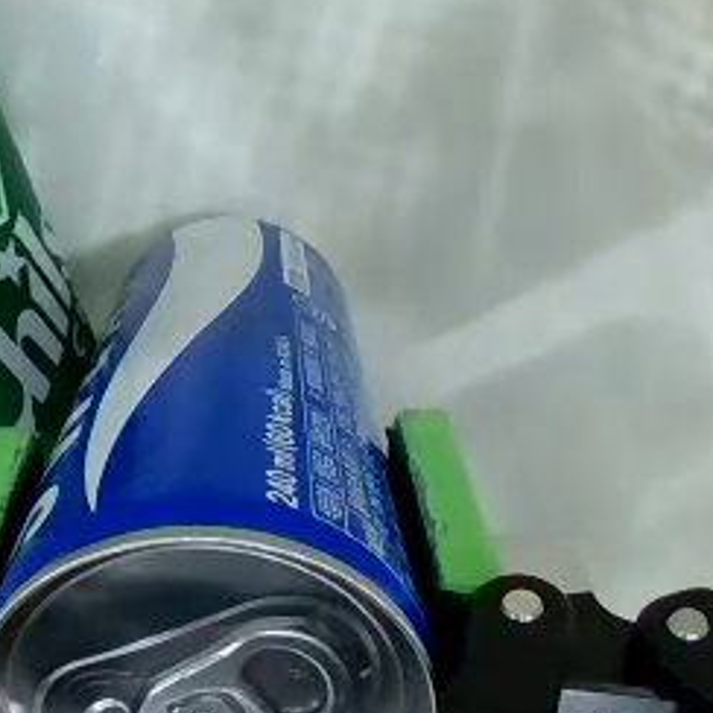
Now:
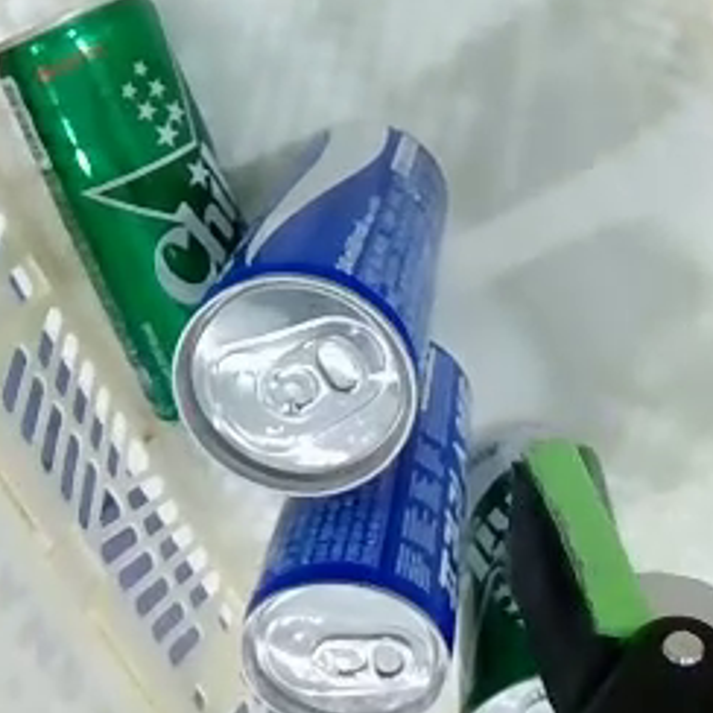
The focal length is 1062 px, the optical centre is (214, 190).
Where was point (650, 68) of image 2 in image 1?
[680, 108]
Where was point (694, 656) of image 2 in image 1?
on the gripper
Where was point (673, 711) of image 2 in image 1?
on the gripper
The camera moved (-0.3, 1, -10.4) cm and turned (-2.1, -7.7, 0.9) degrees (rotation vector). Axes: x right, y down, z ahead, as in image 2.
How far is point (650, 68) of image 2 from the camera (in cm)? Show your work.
In image 1: (680, 108)
Lens distortion: too large to triangulate
Depth ≈ 30.5 cm
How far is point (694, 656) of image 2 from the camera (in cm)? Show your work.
In image 1: it moves with the camera, so can't triangulate
Depth ≈ 9.1 cm
